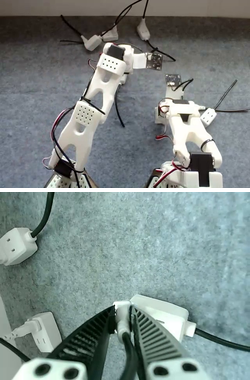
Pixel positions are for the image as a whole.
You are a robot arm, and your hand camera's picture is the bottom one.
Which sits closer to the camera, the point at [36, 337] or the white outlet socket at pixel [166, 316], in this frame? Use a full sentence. Looking at the point at [36, 337] and the white outlet socket at pixel [166, 316], what sits nearer the lens is the white outlet socket at pixel [166, 316].
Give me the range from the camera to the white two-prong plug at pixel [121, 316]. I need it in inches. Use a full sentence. The white two-prong plug at pixel [121, 316] lies at roughly 5.1 inches from the camera.
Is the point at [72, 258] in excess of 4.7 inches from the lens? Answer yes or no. Yes
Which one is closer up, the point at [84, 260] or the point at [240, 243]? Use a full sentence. Of the point at [84, 260] and the point at [240, 243], the lower depth value goes to the point at [240, 243].
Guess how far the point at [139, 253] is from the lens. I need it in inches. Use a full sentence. The picture puts the point at [139, 253] at a depth of 6.0 inches.
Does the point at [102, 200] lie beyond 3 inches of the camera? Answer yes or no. Yes
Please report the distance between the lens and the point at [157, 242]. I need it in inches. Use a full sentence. Seen from the camera, the point at [157, 242] lies at a depth of 5.7 inches.
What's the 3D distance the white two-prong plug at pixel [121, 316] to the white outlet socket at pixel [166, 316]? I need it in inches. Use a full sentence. The white two-prong plug at pixel [121, 316] and the white outlet socket at pixel [166, 316] sit about 1.3 inches from each other.
